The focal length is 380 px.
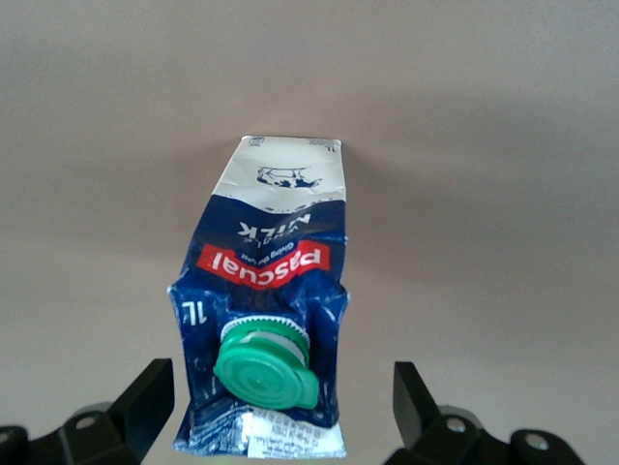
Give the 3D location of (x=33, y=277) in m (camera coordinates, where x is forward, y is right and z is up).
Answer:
(0.347, -0.261, -0.041)

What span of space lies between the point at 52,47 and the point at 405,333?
0.372 meters

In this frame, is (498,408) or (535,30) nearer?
(535,30)

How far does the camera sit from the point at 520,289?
346 millimetres

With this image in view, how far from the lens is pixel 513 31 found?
0.795ft

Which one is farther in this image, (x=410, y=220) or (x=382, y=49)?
(x=410, y=220)

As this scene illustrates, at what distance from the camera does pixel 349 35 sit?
0.245m

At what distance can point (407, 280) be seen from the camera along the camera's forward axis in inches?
13.48

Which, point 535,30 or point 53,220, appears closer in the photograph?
point 535,30

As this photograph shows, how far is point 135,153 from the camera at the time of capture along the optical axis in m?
0.286

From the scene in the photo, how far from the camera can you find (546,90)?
10.23 inches

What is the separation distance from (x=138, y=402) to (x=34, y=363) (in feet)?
1.271

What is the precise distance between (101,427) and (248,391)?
0.140ft

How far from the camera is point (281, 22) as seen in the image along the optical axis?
0.241 metres

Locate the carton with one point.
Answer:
(267,319)

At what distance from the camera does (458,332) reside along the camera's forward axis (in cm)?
37.4

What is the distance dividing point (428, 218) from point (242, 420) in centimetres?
22.9

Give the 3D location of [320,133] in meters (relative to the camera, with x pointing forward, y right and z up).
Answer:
(0.278, 0.006, 0.075)
